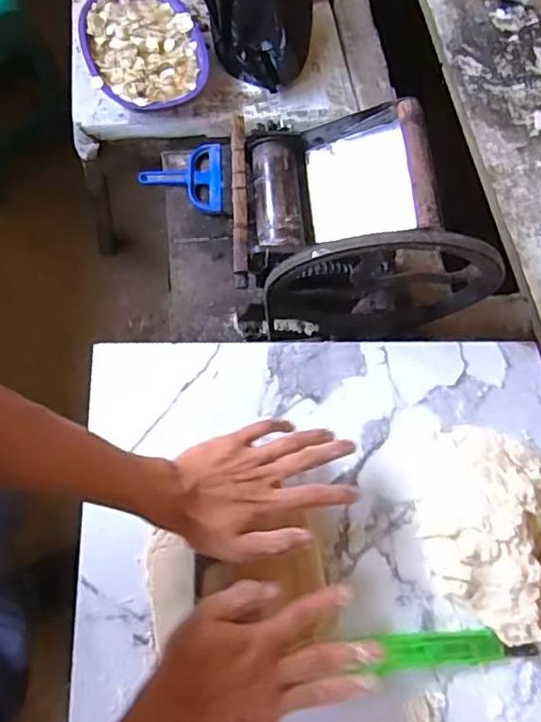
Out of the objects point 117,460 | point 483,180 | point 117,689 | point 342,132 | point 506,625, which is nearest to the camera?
point 117,460

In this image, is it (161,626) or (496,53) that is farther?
(496,53)

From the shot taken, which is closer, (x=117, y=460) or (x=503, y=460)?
(x=117, y=460)

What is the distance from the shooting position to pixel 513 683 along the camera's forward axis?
606mm

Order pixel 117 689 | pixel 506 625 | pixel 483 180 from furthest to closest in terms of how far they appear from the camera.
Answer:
1. pixel 483 180
2. pixel 506 625
3. pixel 117 689

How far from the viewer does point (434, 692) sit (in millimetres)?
589

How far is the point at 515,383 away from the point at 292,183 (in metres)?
0.33

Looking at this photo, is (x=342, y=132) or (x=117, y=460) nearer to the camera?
(x=117, y=460)

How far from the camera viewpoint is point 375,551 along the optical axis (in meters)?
0.61

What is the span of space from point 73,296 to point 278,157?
1.03 m

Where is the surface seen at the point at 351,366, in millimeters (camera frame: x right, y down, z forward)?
(82, -5, 660)

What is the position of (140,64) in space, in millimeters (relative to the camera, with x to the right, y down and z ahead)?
(-239, -546, 930)

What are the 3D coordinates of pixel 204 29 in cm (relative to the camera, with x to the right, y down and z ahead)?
(-13.5, -68.0, 103.8)

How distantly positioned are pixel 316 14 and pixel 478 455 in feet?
3.11

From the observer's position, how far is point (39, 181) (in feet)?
4.99

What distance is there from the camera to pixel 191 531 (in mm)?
515

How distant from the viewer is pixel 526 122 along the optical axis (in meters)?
1.07

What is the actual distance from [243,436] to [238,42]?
2.484 ft

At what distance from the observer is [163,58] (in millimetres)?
945

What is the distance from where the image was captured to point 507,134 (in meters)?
1.06

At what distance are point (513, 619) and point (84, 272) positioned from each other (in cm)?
129.1

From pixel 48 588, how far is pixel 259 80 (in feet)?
3.56

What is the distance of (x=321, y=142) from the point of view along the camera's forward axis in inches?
28.15
